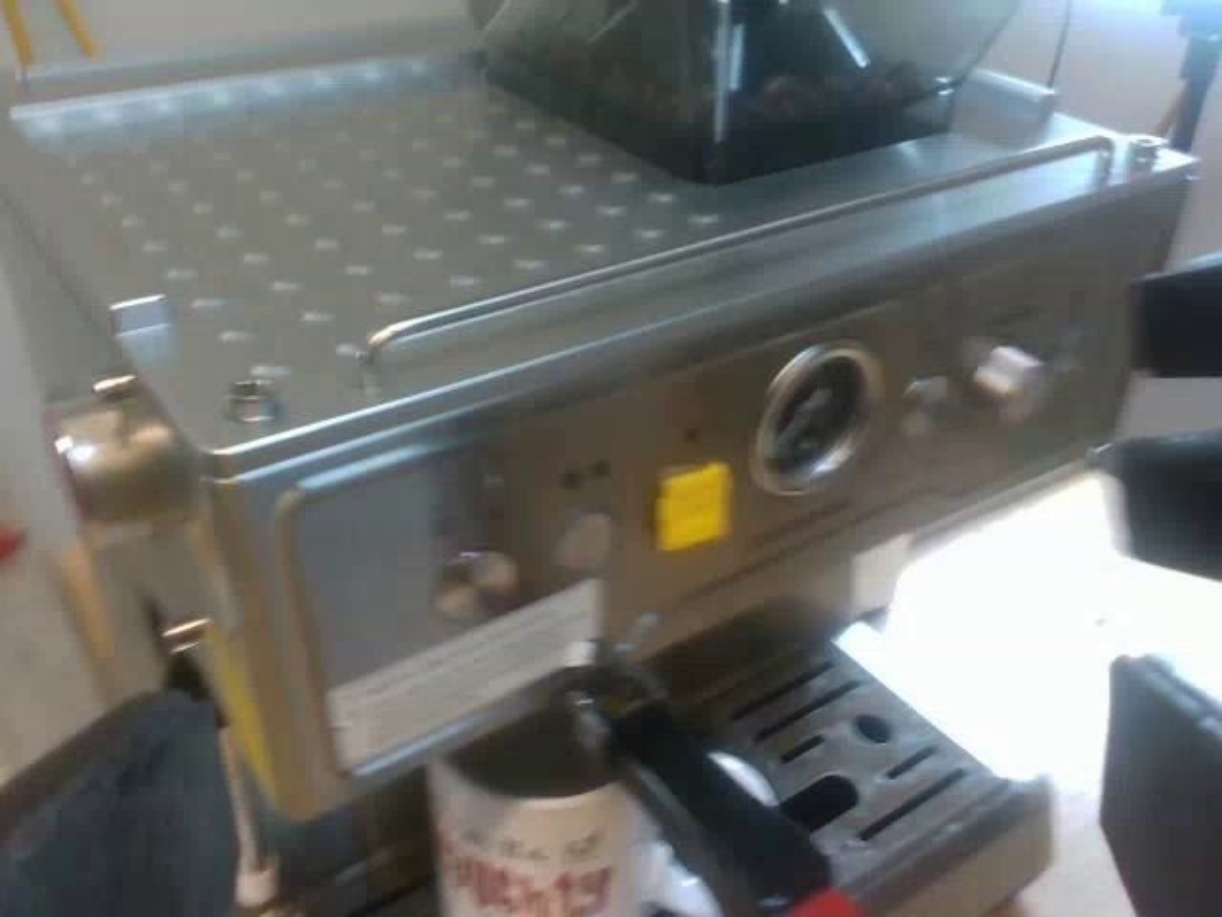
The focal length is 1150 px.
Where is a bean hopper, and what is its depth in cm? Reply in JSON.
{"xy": [764, 67], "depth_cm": 31.2}
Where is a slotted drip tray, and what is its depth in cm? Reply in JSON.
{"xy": [898, 765], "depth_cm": 49.6}
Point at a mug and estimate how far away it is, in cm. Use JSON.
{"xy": [526, 851], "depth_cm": 36.9}
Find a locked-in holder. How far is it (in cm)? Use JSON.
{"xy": [697, 803], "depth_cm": 30.1}
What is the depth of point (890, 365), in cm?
30.6
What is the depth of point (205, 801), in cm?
11.7
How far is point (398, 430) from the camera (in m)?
0.222
